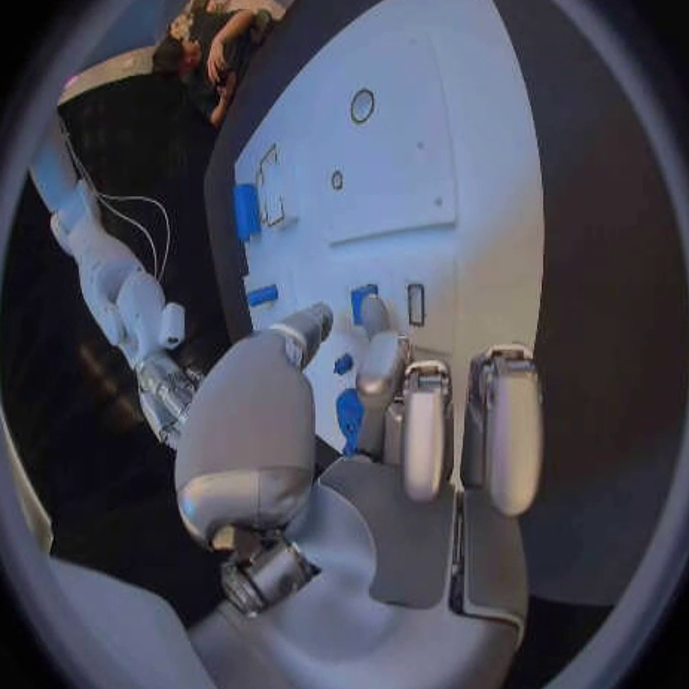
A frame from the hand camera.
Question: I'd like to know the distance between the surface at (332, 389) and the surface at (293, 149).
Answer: ~22.6 cm.

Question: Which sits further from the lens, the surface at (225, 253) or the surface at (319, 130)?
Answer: The surface at (225, 253).

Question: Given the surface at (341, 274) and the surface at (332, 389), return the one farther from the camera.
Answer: The surface at (332, 389).

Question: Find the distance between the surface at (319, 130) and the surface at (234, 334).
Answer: ~50.7 cm.

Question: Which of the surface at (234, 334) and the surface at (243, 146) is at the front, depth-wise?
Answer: The surface at (243, 146).

